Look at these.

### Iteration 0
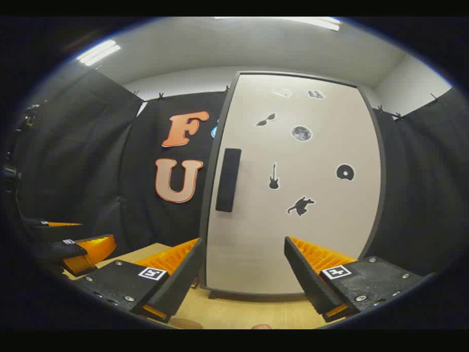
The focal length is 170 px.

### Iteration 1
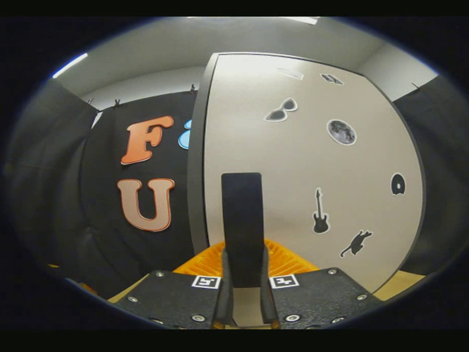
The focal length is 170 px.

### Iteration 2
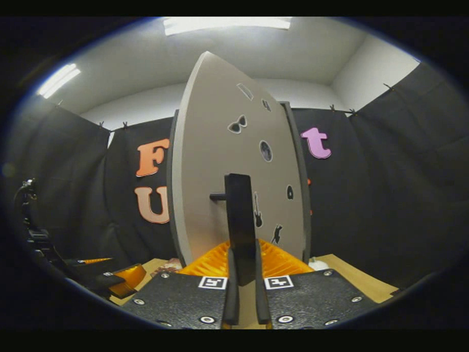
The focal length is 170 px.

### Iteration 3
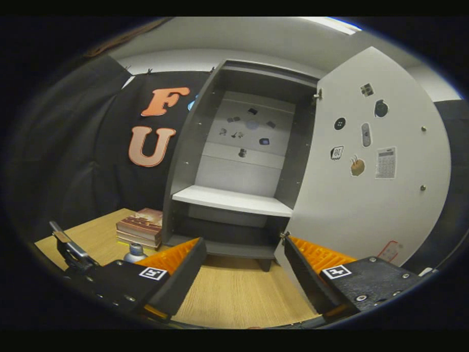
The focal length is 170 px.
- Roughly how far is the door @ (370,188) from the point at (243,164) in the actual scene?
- ~32.3 centimeters
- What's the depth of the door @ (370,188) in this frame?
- ~10.3 centimeters
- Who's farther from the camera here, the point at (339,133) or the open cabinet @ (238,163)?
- The open cabinet @ (238,163)
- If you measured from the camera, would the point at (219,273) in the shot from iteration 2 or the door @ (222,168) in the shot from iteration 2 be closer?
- The point at (219,273) in the shot from iteration 2
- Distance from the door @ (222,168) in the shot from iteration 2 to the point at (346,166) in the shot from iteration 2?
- ~99.6 centimeters
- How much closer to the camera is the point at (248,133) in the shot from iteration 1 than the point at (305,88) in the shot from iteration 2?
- 159.6 centimeters
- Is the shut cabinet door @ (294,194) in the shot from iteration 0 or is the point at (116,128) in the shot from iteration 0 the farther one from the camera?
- The point at (116,128) in the shot from iteration 0
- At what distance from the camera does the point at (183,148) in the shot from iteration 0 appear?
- ~69.6 centimeters
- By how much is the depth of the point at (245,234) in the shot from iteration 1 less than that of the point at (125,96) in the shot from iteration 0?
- 60.7 centimeters
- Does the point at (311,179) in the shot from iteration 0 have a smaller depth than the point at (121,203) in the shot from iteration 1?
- Yes
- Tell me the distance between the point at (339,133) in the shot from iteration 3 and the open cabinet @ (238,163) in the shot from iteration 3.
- ~27.2 centimeters
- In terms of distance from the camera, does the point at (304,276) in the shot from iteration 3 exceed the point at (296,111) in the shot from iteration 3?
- No
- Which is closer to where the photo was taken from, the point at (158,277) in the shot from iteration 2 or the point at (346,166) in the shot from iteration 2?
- The point at (158,277) in the shot from iteration 2
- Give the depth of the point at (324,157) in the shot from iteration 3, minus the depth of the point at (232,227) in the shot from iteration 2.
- 8.0 centimeters
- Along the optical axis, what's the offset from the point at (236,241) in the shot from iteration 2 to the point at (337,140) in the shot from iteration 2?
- ~77.9 centimeters
